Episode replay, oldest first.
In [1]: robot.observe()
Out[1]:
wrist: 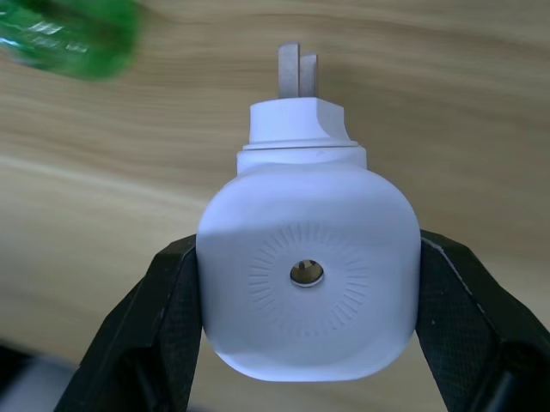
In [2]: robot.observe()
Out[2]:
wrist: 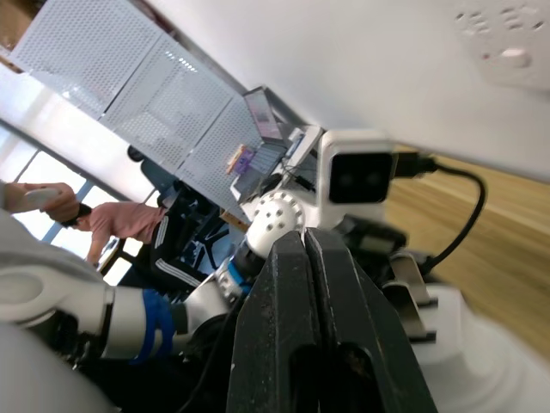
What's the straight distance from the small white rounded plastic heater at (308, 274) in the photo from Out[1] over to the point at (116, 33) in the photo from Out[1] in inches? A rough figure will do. 4 inches
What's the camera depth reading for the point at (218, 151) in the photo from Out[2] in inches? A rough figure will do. 58 inches
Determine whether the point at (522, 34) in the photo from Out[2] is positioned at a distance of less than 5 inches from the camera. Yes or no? no
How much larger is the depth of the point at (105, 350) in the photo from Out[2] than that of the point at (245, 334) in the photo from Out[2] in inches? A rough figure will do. 9 inches
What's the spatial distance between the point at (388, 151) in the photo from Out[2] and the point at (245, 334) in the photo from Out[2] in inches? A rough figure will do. 7 inches
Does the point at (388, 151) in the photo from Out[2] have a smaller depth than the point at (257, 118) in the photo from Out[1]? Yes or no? no
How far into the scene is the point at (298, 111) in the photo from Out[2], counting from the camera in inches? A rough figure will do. 45 inches
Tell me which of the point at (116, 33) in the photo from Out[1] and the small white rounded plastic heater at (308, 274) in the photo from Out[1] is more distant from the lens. the point at (116, 33) in the photo from Out[1]
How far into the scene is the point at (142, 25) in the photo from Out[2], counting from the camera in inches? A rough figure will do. 49 inches
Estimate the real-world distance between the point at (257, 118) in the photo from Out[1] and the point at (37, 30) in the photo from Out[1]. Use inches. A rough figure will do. 3 inches
